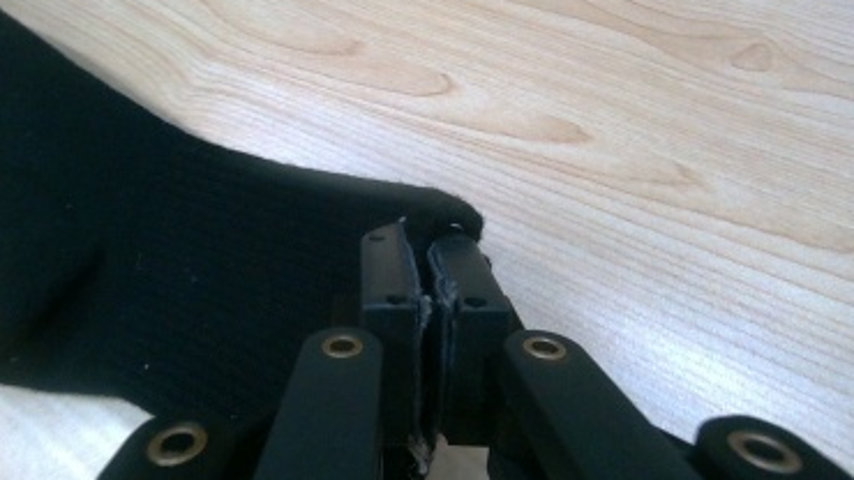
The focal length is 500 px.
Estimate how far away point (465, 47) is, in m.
0.192
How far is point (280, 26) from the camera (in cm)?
20.8
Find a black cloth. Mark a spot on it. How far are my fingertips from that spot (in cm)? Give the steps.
Where the fingertips would meet: at (403, 285), depth ≈ 11.2 cm
Black cloth: at (146, 252), depth ≈ 16.1 cm
Ahead = object depth − fingertip depth = 16.1 − 11.2 = 4.9 cm
Right of the fingertips ≈ -7.9 cm
Down from the fingertips ≈ -0.7 cm
Straight-line distance = √(ahead² + right² + down²) = √(4.9² + (-7.9)² + (-0.7)²) = 9.3 cm
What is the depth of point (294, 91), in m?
0.192
